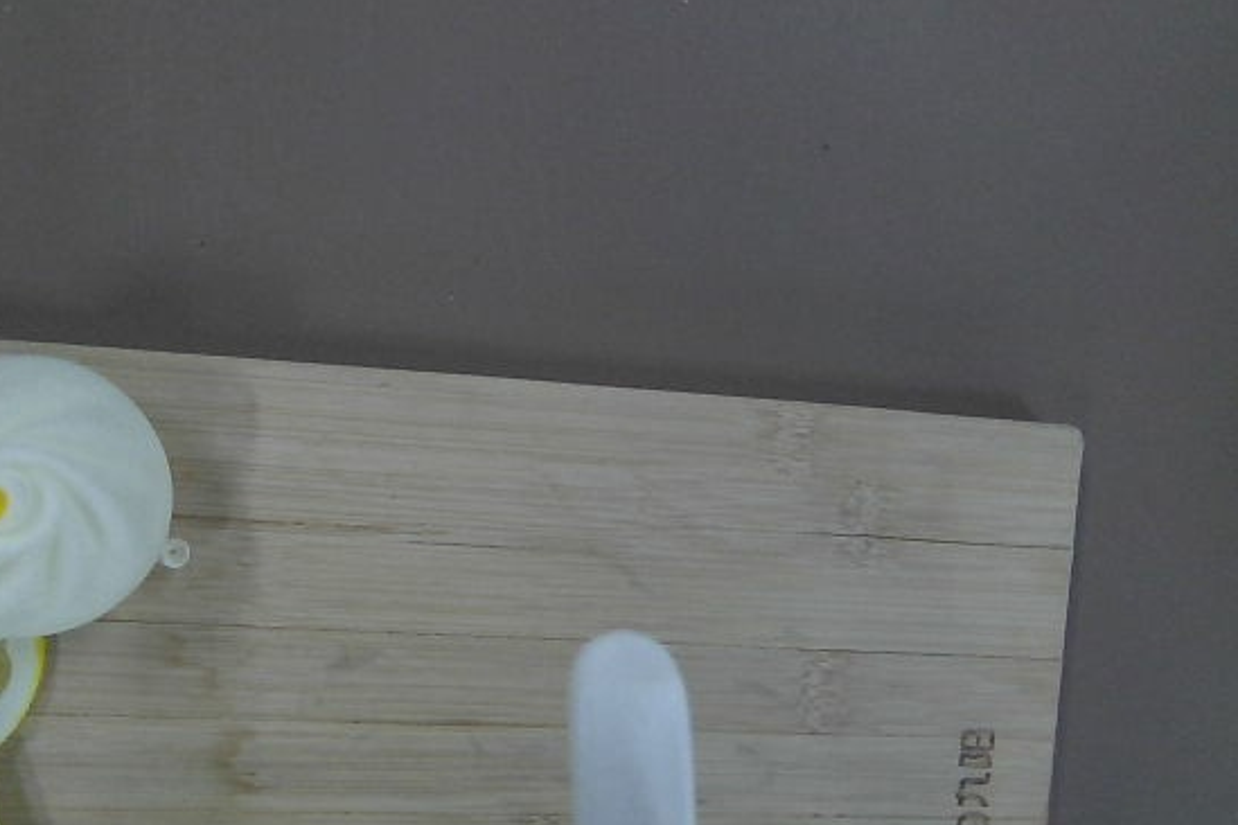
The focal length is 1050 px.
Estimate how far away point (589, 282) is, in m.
0.275
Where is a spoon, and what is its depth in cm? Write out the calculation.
Position in the image: (632, 790)
Edge pixels: (574, 814), (696, 810)
Apparent size = √((696 - 574)² + (814 - 810)²) = 122 px
True size ≈ 1.7 cm
Depth = focal length × true size / apparent size = 1050 × 1.7 / 122 = 14.6 cm
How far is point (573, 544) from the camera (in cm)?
26.2
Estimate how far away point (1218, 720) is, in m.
0.314
